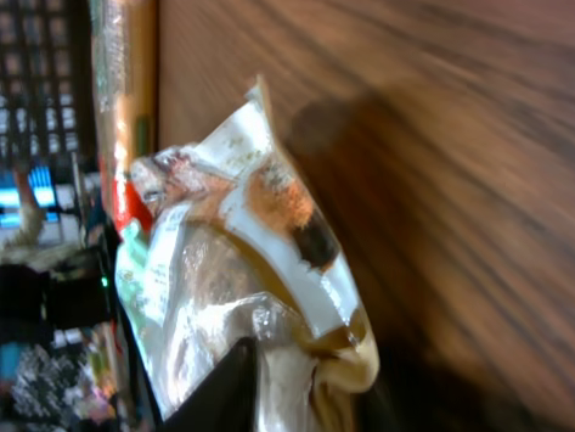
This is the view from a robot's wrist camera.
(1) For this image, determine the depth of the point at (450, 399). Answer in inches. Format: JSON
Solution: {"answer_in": 3.0}
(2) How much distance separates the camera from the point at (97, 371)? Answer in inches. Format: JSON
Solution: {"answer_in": 65.4}
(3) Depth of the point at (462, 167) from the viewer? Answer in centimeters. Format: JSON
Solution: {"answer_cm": 6.8}
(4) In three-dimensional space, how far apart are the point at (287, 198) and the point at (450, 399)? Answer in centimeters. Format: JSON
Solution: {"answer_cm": 5.6}
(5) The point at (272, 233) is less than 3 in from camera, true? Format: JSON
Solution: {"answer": false}
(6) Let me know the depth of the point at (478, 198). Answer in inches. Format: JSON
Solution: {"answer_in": 2.6}
